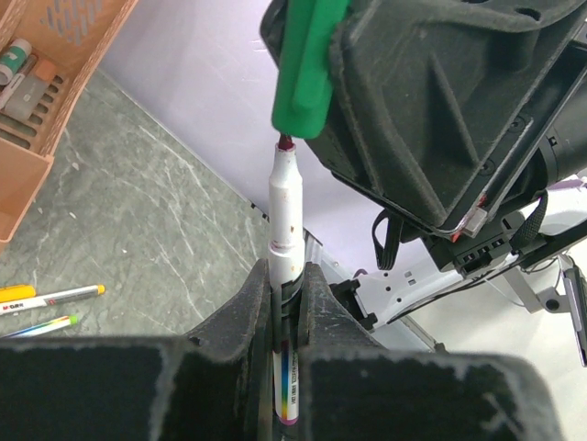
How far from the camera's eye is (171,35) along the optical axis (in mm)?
636

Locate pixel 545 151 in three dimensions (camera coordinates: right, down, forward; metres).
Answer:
(0.129, -0.035, 0.196)

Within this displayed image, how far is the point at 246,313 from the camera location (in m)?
0.092

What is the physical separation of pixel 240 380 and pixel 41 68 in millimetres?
593

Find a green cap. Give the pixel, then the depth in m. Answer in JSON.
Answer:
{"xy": [305, 64], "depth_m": 0.069}

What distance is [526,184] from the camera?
0.223 metres

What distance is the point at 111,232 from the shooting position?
18.56 inches

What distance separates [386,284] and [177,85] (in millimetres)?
480

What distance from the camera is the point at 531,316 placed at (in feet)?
3.479

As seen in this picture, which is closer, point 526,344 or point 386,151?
point 386,151

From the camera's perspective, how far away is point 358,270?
33.74 inches

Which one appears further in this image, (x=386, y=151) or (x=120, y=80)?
(x=120, y=80)

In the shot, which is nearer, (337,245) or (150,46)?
(150,46)

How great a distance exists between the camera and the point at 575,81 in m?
0.138

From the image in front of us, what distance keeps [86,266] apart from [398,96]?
1.383 ft

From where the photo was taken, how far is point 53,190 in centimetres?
44.8

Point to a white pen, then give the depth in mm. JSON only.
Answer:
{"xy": [286, 211], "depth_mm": 95}

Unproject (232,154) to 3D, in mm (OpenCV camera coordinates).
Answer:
(-112, -121, 738)

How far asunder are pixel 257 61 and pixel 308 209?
292 millimetres
